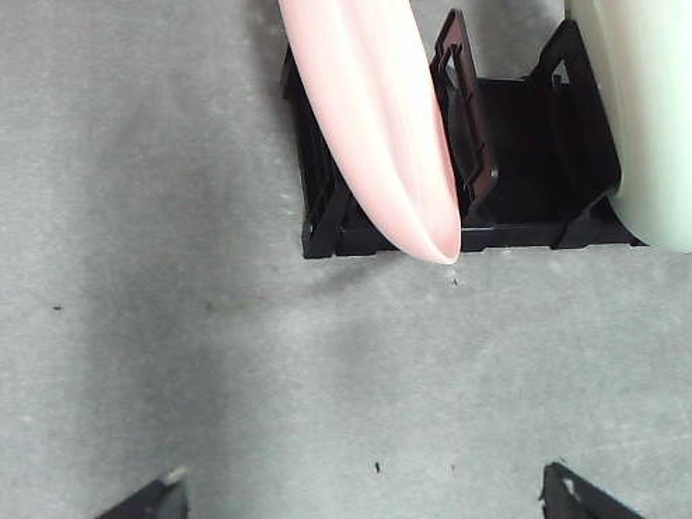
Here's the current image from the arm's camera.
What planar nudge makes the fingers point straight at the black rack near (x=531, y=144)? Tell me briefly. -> Move 10.5 cm right and 4.1 cm up to align with the black rack near (x=531, y=144).
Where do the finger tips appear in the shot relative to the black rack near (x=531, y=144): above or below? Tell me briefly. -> The finger tips appear below the black rack near (x=531, y=144) in the shot.
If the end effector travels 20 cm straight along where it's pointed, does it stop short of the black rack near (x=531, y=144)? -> yes
